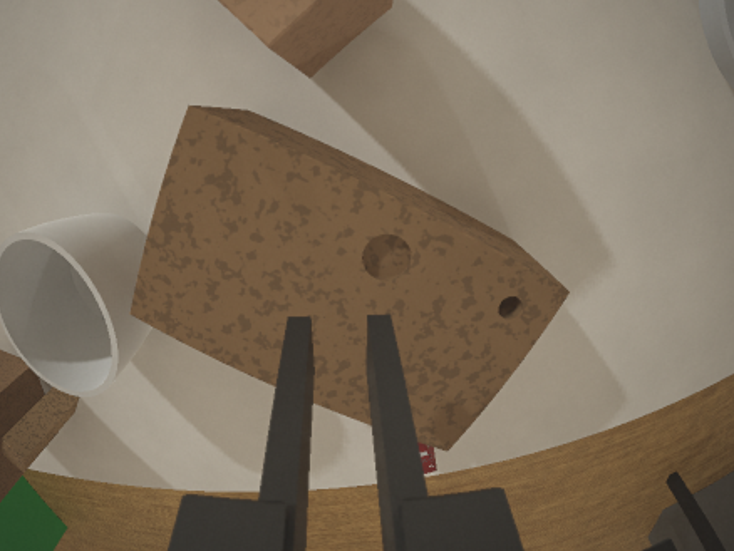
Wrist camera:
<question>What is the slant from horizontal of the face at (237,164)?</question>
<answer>approximately 0°</answer>
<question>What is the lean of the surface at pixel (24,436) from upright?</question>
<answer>approximately 0°</answer>
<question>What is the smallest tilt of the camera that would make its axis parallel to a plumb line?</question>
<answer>approximately 22°</answer>
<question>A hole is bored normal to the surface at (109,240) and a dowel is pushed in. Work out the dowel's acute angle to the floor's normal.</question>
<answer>approximately 84°</answer>
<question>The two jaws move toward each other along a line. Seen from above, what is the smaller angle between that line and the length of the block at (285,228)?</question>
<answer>approximately 26°</answer>
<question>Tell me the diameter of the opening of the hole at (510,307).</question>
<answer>approximately 1 cm</answer>
